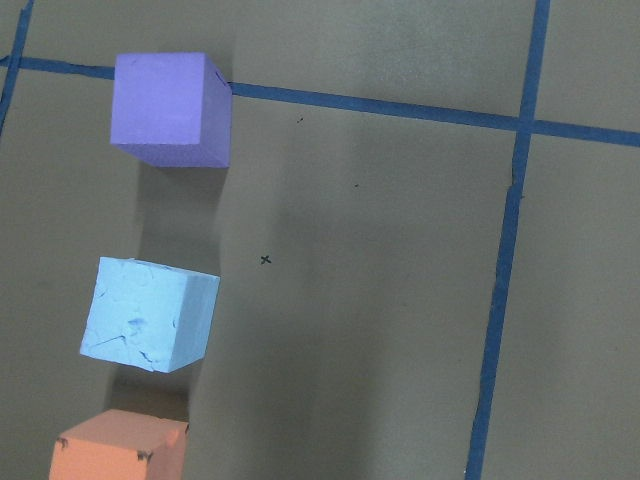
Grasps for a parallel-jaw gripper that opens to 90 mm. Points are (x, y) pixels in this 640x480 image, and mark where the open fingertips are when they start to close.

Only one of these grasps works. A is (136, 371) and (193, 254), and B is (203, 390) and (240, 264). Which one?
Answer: A

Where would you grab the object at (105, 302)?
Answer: [[158, 380], [160, 246]]

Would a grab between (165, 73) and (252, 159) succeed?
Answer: No

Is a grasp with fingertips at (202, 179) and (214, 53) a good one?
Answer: Yes

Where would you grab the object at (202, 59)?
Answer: [[122, 154], [235, 96]]

